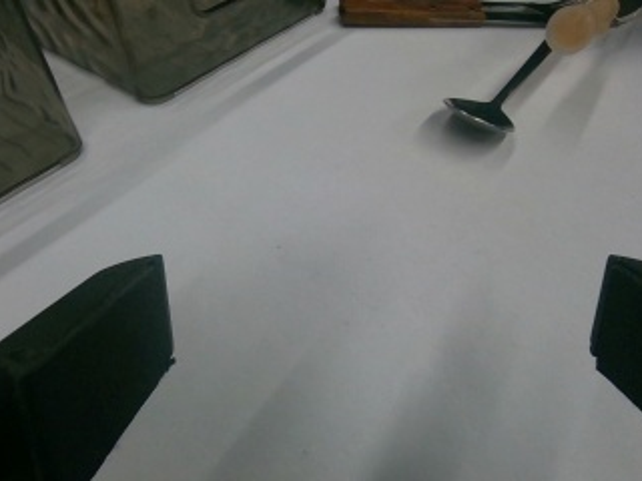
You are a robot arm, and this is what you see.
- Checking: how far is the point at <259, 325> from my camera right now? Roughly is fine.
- I'd estimate 15 centimeters.
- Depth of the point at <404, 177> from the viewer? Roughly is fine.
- Looks like 19 centimeters.
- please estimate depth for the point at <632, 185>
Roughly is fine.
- Roughly 20 centimeters.
